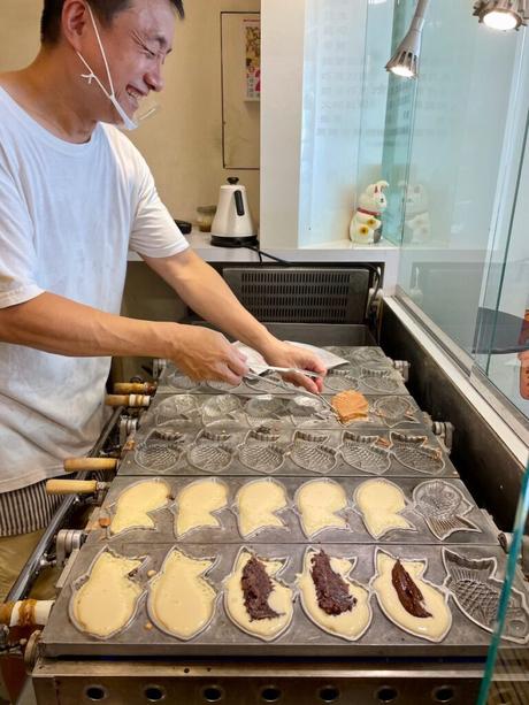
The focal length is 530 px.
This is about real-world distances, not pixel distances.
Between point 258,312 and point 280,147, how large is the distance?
0.57 metres

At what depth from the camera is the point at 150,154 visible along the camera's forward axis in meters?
2.26

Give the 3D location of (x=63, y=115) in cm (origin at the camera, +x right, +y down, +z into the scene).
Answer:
(-43, -50, 113)

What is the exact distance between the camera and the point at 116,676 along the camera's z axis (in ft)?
2.26

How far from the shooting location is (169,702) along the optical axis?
71 cm

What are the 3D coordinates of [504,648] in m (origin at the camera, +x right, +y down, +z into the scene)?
(0.27, 0.33, 0.60)

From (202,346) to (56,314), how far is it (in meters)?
0.29

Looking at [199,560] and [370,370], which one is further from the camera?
[370,370]

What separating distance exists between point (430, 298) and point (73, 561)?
131cm

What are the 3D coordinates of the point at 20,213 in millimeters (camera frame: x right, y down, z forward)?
(-463, -264, 1009)

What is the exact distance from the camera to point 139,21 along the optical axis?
1038mm

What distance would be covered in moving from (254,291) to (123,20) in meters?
1.01

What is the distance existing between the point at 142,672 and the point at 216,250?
1.47 metres

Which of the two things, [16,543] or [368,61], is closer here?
[16,543]

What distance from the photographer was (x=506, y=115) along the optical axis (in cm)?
129

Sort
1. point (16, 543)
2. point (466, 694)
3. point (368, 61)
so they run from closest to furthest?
point (466, 694)
point (16, 543)
point (368, 61)

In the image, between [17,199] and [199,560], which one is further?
[17,199]

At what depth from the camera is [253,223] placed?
2123 mm

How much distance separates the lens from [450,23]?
163 cm

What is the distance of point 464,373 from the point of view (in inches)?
52.4

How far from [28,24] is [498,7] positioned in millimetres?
1866

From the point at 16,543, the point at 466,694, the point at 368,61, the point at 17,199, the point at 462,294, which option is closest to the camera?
the point at 466,694

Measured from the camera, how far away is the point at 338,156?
199cm
